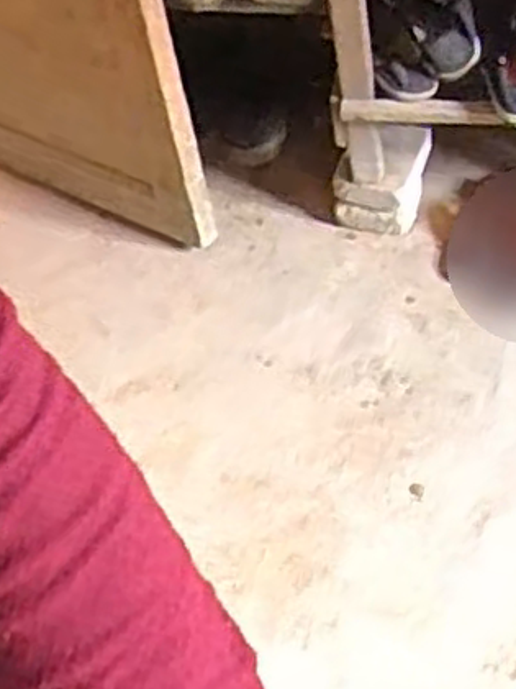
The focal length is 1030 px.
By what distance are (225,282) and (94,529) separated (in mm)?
1234

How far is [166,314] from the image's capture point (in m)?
1.531

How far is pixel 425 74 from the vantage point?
1347 mm

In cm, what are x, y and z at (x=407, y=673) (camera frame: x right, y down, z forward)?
(16.2, 35.1, 114.3)

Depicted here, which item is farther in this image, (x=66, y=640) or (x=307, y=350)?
(x=307, y=350)

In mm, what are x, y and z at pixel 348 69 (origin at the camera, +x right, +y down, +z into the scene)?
(120, -367, 1340)

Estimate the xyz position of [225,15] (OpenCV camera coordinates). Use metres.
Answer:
(-0.052, -0.501, 1.531)

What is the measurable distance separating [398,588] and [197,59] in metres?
0.861

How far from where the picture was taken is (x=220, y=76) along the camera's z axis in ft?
5.180

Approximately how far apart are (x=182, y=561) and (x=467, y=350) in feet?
3.604

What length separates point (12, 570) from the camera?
0.959 ft

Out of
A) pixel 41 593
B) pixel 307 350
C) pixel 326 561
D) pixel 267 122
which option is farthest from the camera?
pixel 267 122

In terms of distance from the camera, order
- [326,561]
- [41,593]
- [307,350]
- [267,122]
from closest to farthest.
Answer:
[41,593] < [326,561] < [307,350] < [267,122]

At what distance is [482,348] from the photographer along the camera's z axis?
4.513 feet

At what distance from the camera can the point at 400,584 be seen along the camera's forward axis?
1.189 m

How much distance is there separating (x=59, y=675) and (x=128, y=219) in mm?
1335

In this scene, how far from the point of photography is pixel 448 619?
1160 mm

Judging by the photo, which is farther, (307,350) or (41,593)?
(307,350)

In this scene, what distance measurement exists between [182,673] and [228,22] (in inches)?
53.24

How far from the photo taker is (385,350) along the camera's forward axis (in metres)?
1.406

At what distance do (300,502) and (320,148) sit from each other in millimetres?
548

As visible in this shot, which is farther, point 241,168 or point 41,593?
point 241,168

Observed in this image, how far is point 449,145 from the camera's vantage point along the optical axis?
5.305 ft
